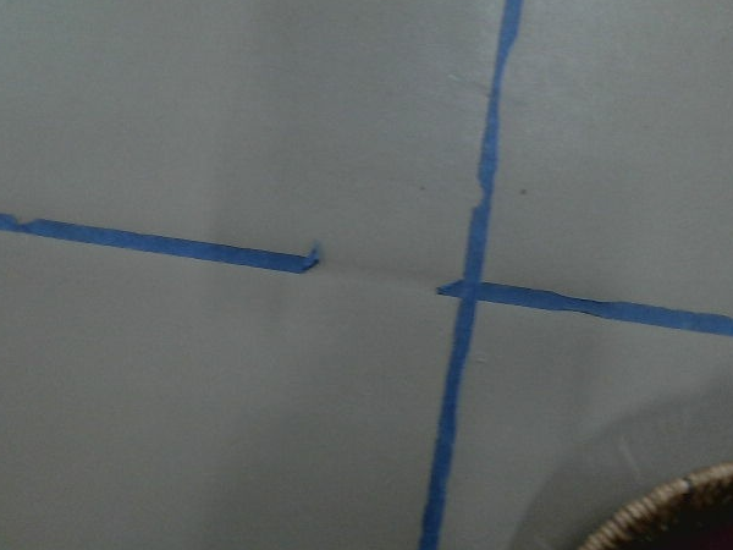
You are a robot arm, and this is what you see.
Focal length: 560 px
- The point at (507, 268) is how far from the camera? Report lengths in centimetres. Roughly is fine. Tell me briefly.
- Depth: 31 cm.
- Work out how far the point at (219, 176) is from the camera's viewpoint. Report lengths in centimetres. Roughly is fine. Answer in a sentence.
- I'd say 33 cm.
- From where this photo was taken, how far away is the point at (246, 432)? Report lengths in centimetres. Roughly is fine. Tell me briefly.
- Looks like 31 cm.
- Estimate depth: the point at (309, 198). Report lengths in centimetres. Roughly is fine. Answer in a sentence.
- It's about 32 cm away.
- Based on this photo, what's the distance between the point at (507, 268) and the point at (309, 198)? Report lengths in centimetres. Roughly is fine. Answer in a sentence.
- It comes to 12 cm.
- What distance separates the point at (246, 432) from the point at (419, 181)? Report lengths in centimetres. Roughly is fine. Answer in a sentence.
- The distance is about 17 cm.
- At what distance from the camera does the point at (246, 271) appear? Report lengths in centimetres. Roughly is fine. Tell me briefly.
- 32 cm or so.
